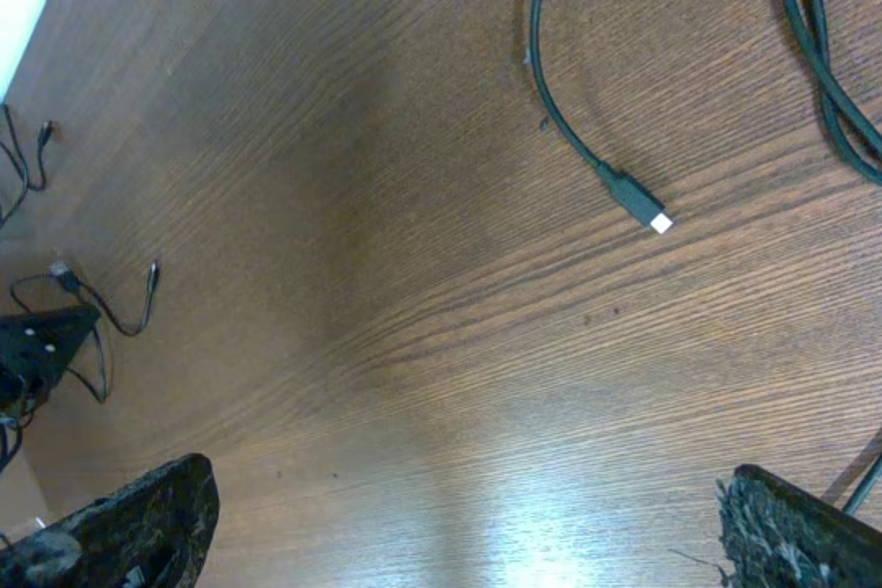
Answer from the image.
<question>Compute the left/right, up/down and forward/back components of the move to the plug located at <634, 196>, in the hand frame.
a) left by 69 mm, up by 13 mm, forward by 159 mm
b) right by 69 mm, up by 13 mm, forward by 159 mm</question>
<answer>b) right by 69 mm, up by 13 mm, forward by 159 mm</answer>
